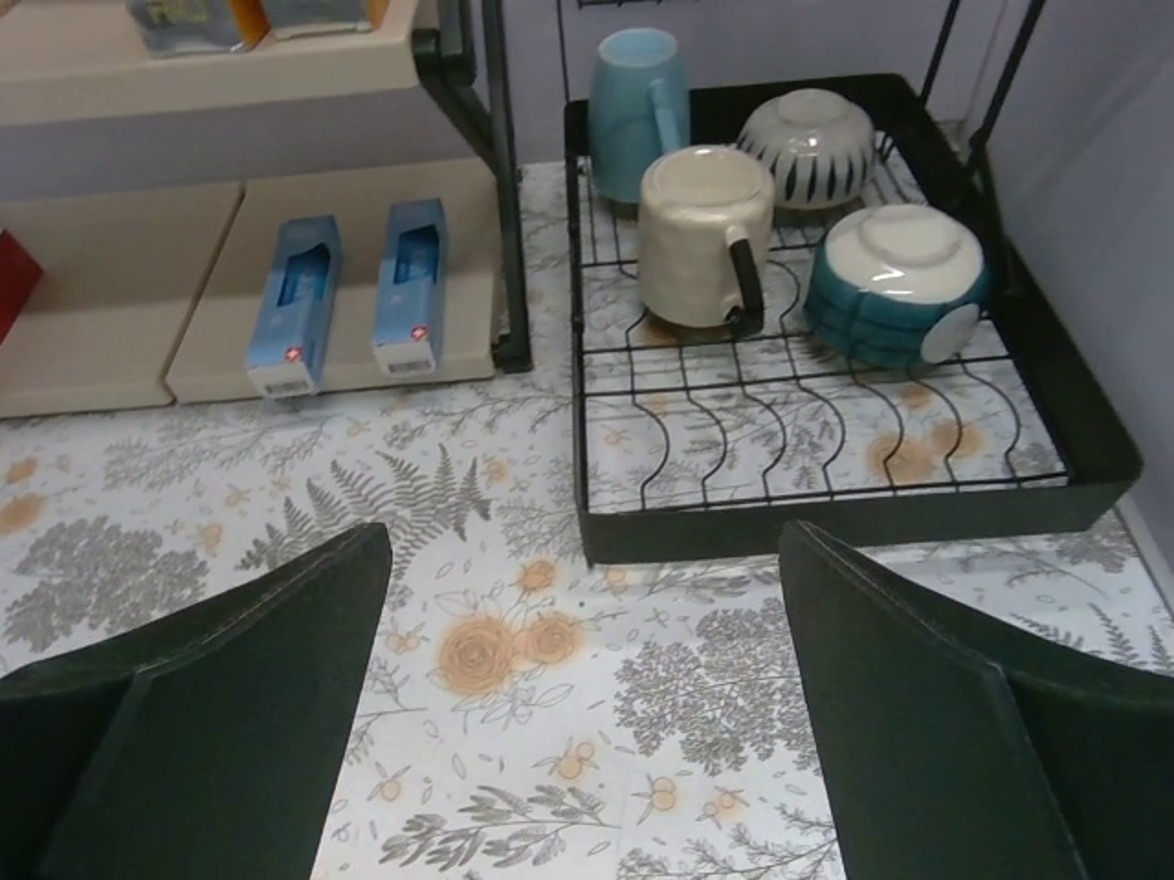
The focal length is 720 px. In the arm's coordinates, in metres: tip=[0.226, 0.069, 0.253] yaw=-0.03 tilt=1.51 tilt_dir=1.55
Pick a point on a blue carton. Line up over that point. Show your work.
Blue carton: pixel (287, 349)
Going straight down, the gripper lands at: (628, 791)
Offset right in the image ≈ -0.206 m
Offset up in the image ≈ 0.246 m
Image right, in the arm's axes = (cos(yaw), sin(yaw)) = (cos(-0.03), sin(-0.03)) = (1.000, -0.030)
Image up, in the arm's axes = (-sin(yaw), cos(yaw)) = (0.030, 1.000)
Move = offset right × image right + offset up × image up = -0.206 × (1.000, -0.030) + 0.246 × (0.030, 1.000) = (-0.199, 0.252) m
New position = tip + move = (0.226, 0.069) + (-0.199, 0.252) = (0.027, 0.321) m
Length of the move = √((-0.199)² + 0.252²) = 0.321 m
Already lined up (within 0.02 m)? 0.321 ≥ 0.02, so no
